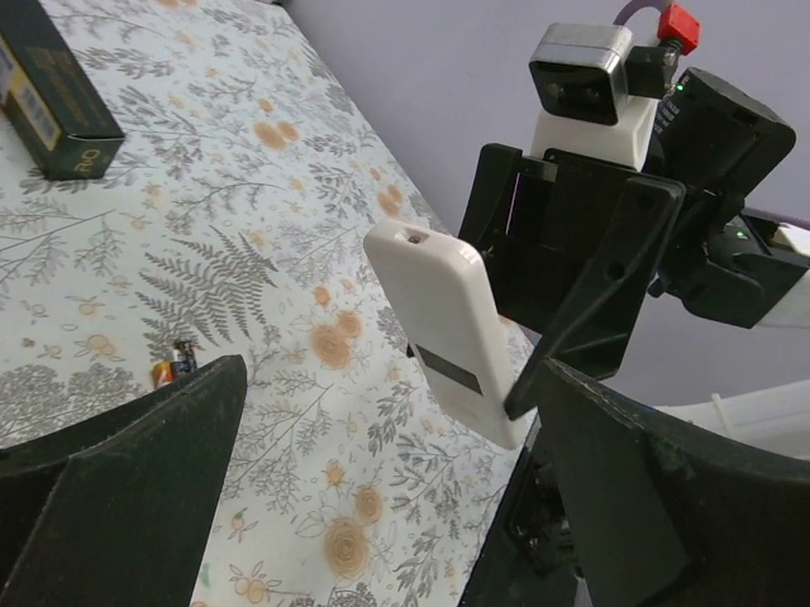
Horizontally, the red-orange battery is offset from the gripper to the left.
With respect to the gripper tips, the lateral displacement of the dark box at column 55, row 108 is 22.3 centimetres left.
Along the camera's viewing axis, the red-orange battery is 32.2 centimetres out.
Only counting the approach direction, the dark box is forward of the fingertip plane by 22.3 centimetres.
